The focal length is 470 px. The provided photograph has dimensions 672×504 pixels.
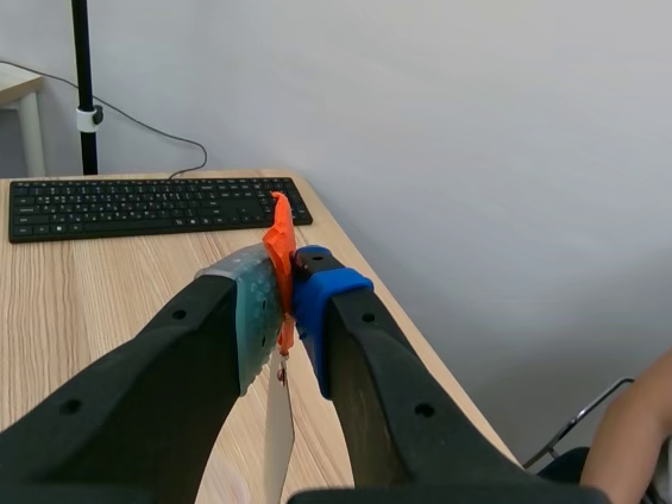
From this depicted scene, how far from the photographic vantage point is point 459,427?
6.4 centimetres

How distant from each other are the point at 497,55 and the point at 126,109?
66.2cm

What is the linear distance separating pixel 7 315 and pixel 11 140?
0.60 m

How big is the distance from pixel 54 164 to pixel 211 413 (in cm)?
109.2

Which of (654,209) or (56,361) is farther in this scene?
(654,209)

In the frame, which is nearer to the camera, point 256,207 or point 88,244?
point 88,244

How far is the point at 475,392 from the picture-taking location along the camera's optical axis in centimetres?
106.4

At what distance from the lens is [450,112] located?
743mm

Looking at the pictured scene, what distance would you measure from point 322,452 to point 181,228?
14.37 inches

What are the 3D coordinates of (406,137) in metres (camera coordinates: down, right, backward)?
(-0.192, 0.117, -0.782)

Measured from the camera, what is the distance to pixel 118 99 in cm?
86.2

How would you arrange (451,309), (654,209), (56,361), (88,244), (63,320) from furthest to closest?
(451,309)
(654,209)
(88,244)
(63,320)
(56,361)

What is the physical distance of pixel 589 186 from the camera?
750 mm

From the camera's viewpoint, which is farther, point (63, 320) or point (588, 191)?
point (588, 191)

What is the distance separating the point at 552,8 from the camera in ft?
2.08

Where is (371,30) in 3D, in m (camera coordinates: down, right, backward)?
(-0.338, 0.054, -0.705)

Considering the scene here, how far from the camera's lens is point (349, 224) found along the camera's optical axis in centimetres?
90.0

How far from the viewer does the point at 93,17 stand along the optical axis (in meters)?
0.78

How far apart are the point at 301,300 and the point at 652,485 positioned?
0.77 m

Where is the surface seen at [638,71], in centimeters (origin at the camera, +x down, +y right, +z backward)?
(-25.3, 42.4, -64.8)

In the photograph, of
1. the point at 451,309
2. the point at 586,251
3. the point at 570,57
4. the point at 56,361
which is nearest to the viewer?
the point at 56,361

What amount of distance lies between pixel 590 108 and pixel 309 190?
461 mm

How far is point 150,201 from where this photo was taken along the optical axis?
2.200 ft
